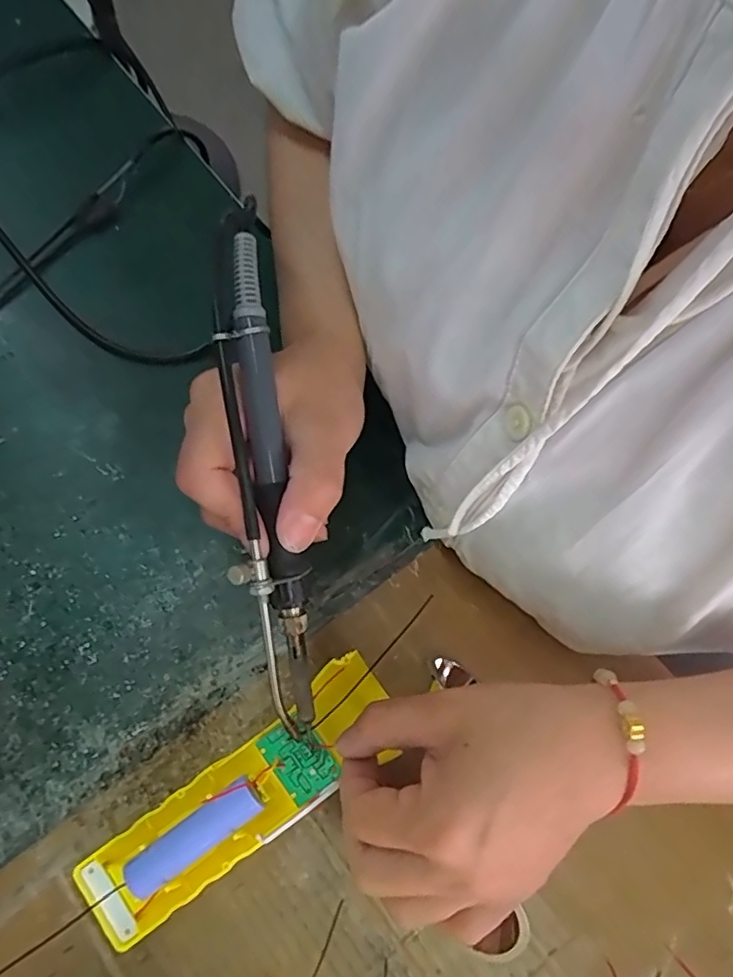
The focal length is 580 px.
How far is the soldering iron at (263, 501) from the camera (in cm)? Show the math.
Edges: (229, 214), (298, 742)
Physical span across the view ≈ 21.2 cm
Span in the image = √((298 - 229)² + (742 - 214)²) = 532 px
Distance = focal length × physical span / span in the image = 580 × 21.2 / 532 = 23.1 cm
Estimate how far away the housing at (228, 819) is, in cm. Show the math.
Edges: (95, 919), (384, 686)
Physical span across the view ≈ 16.6 cm
Span in the image = √((384 - 95)² + (919 - 686)²) = 371 px
Distance = focal length × physical span / span in the image = 580 × 16.6 / 371 = 26.0 cm
